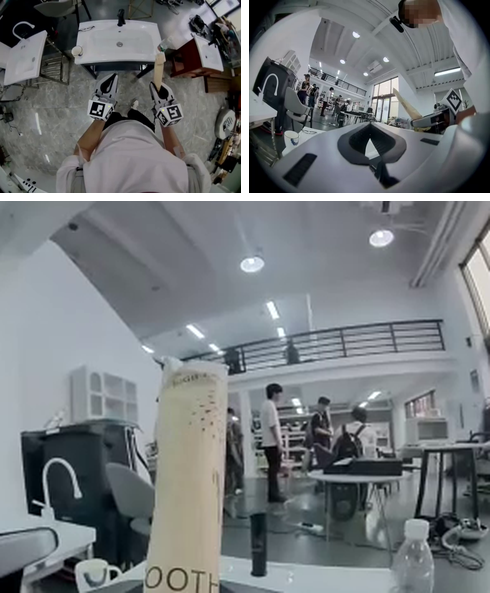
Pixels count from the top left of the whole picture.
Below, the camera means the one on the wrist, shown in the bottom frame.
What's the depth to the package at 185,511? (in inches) Approx. 3.4 inches
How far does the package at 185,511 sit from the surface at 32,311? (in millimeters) Approx. 3029 millimeters
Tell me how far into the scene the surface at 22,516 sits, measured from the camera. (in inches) Approx. 36.8 inches
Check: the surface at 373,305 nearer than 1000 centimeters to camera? Yes
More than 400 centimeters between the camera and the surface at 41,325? No
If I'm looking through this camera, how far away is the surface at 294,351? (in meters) Approx. 6.454 meters
